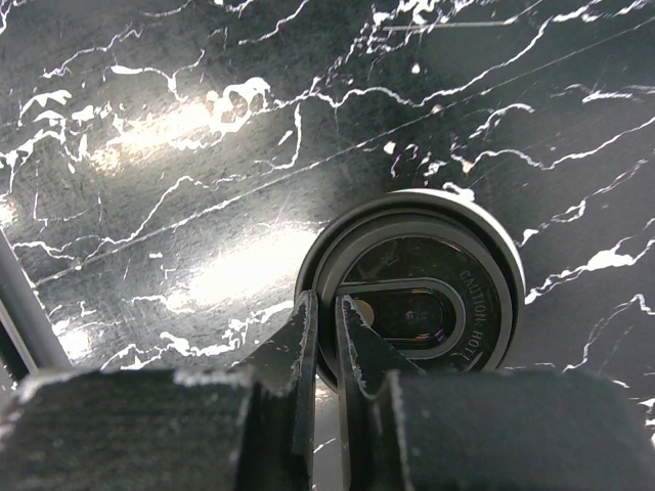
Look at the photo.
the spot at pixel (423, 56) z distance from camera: 240 mm
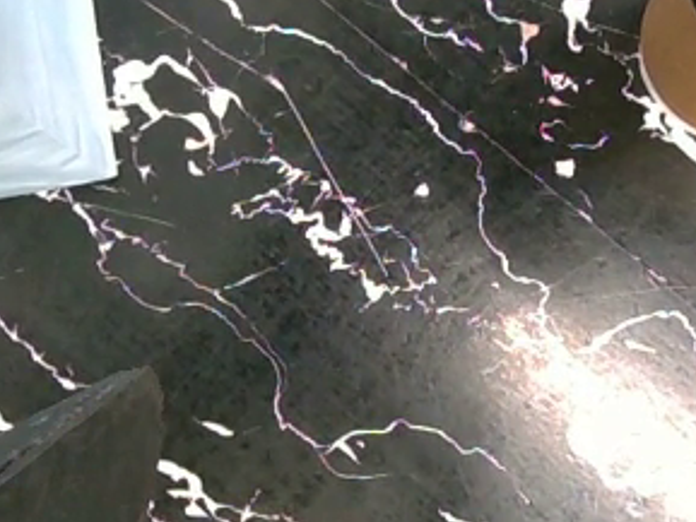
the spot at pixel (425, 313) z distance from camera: 310 mm
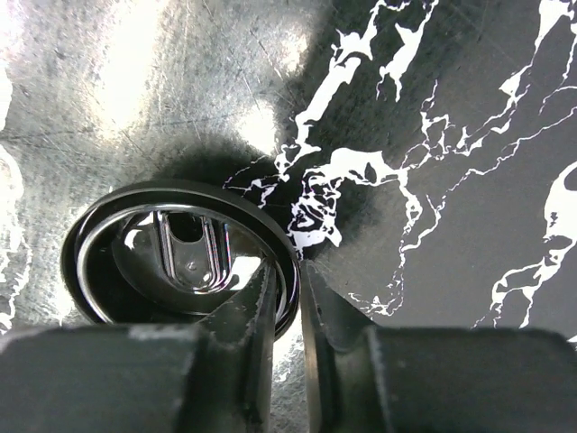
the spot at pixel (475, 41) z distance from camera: 108 mm
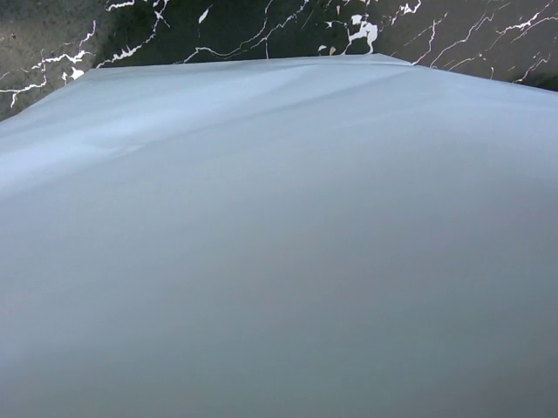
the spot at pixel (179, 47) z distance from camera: 234 mm
